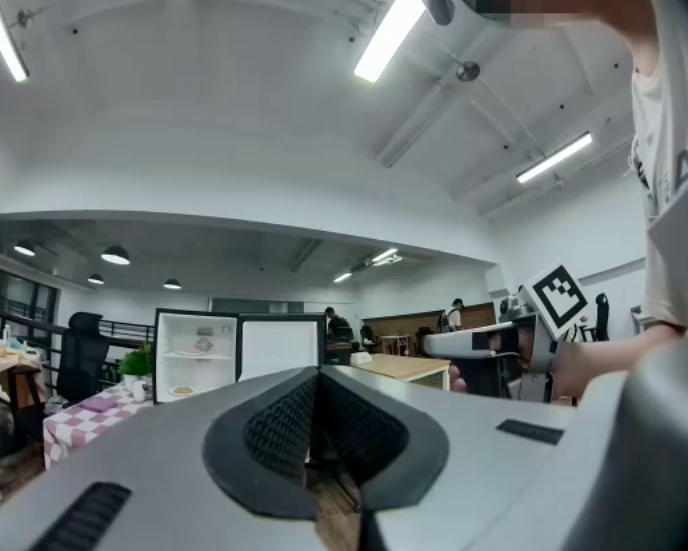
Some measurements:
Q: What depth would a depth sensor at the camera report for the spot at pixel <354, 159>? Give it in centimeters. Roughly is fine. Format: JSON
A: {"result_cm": 261}
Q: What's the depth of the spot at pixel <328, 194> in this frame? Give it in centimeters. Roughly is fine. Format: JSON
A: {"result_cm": 227}
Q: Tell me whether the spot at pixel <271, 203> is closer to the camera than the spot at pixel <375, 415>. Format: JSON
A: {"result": false}
